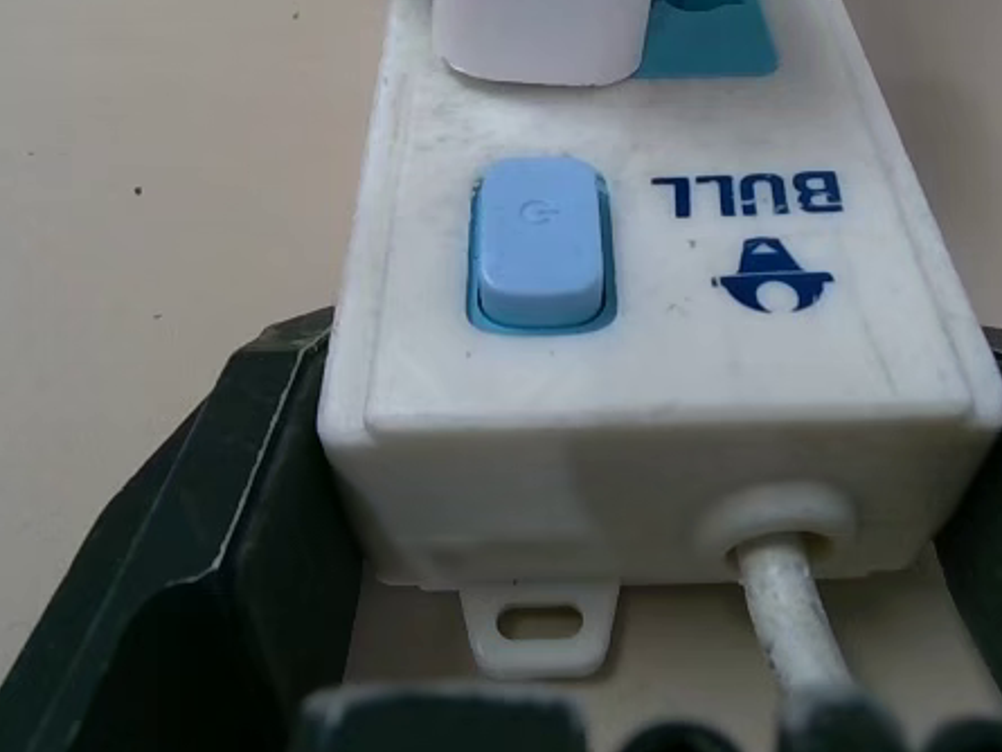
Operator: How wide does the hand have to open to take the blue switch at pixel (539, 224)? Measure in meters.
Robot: I'd say 0.011 meters.
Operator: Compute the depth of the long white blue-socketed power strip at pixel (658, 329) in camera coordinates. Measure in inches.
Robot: About 2.9 inches from the camera.
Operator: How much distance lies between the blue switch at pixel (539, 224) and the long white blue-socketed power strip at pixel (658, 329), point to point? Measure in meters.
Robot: 0.014 meters or so.
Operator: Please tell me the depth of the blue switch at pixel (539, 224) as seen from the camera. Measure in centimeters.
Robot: It's about 7.7 centimeters away.
